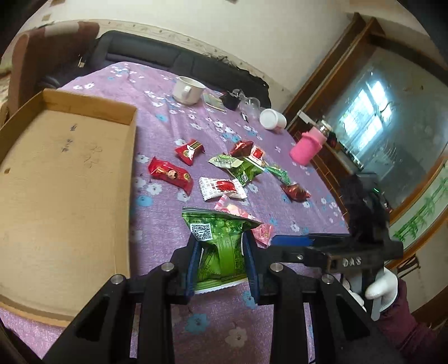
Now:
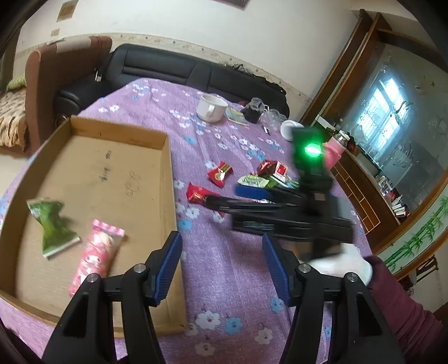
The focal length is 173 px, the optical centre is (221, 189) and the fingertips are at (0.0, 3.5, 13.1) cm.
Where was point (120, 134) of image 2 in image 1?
[89, 107]
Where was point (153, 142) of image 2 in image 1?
[121, 117]
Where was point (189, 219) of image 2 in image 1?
[150, 195]
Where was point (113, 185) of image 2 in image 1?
[73, 156]
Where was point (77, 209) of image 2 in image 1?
[33, 178]
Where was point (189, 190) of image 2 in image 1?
[153, 164]
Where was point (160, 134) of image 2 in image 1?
[128, 107]
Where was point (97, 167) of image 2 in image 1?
[60, 139]
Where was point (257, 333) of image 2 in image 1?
[227, 334]
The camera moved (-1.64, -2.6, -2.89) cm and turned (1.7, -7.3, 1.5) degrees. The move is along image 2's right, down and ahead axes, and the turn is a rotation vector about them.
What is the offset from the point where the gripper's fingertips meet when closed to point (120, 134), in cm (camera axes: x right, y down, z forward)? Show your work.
Same point in image 1: (89, 107)
Lens distortion: too large to triangulate
Depth ≈ 26.6 cm
Right of the camera ≈ -18.5 cm
Down from the camera ≈ -10.1 cm
From the fingertips = (right, down, depth) - fingertips = (-18.5, -10.1, 26.6) - (0.0, 3.5, 13.1) = (-18.5, -13.6, 13.5) cm
If I closed now, would that point be between the fingertips? no
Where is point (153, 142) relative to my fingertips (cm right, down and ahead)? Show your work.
Same point in image 1: (121, 117)
Lens distortion: too large to triangulate
Depth ≈ 29.3 cm
Right of the camera ≈ -12.6 cm
Down from the camera ≈ -8.6 cm
From the fingertips = (right, down, depth) - fingertips = (-12.6, -8.6, 29.3) - (0.0, 3.5, 13.1) = (-12.6, -12.1, 16.2) cm
If I closed now, would that point be between the fingertips? no
